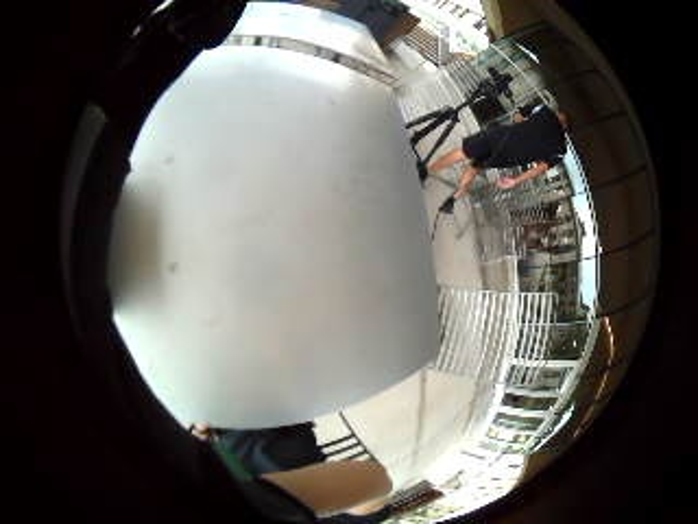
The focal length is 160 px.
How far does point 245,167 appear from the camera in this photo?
25.9 centimetres

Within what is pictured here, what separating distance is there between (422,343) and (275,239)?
0.47 meters

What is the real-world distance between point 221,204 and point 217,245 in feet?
0.25

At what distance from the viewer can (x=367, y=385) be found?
33.2 cm

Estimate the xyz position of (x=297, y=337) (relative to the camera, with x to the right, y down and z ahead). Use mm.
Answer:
(-107, 160, 279)

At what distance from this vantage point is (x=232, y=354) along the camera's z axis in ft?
0.71

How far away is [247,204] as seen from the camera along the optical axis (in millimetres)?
260

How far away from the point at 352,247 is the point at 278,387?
33.0 centimetres

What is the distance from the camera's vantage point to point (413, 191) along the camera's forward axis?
0.46m

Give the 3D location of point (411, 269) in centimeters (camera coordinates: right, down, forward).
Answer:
(15.0, 4.6, 42.1)

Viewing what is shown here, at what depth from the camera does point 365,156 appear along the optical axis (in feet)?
1.29

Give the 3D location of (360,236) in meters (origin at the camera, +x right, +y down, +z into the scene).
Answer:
(0.014, -0.034, 0.363)

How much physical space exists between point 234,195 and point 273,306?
216 millimetres

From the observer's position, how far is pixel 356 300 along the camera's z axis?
34.3 centimetres

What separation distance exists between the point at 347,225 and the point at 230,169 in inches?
10.58

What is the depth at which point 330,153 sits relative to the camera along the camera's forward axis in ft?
1.14

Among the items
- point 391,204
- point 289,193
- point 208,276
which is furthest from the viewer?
point 391,204

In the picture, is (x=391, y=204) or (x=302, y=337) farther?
(x=391, y=204)

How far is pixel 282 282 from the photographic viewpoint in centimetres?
27.9

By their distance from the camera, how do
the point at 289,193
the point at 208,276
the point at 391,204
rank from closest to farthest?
the point at 208,276 < the point at 289,193 < the point at 391,204

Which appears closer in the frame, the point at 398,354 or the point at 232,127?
the point at 232,127

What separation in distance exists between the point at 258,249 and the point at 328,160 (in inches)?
9.68

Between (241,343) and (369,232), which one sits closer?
(241,343)
